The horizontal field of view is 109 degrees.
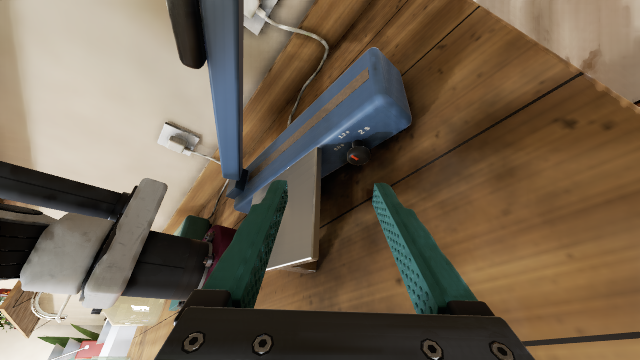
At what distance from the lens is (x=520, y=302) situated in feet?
0.38

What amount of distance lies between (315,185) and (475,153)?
0.407 ft

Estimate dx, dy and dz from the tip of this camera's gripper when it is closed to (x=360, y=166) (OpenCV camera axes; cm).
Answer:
(3.7, -2.3, 8.3)

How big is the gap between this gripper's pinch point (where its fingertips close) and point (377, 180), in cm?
7.5

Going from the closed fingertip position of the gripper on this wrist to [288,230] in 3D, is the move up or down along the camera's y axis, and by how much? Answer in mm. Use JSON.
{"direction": "down", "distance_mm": 38}

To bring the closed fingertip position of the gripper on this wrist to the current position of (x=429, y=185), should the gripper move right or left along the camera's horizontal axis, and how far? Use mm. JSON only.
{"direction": "right", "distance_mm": 78}

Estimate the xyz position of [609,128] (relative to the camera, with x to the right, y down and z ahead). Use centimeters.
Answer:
(14.5, -2.6, 11.5)

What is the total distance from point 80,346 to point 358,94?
2.73 metres

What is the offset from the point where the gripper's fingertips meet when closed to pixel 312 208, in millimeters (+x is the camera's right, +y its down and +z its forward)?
(-14, 16, 26)

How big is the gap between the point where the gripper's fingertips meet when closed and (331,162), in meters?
0.09

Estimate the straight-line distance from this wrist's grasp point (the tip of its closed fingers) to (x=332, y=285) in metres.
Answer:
0.11

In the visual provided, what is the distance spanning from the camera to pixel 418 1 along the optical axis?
0.28m

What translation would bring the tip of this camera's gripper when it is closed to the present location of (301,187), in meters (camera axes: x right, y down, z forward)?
(-0.025, -0.001, 0.054)

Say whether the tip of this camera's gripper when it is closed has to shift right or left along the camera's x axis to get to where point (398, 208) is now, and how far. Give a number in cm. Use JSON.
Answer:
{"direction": "right", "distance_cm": 3.6}

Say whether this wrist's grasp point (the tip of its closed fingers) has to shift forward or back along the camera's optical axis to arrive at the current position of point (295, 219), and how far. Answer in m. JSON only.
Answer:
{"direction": "forward", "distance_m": 0.041}

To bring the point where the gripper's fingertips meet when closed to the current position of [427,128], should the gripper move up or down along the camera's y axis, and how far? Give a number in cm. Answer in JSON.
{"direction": "up", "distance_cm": 5.4}

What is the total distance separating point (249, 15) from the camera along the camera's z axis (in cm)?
38.2

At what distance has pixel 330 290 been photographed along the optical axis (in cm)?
21.9

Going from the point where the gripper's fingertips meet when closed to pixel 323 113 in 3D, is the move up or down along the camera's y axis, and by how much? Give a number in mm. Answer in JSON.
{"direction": "up", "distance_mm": 79}

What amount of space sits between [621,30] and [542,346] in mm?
739
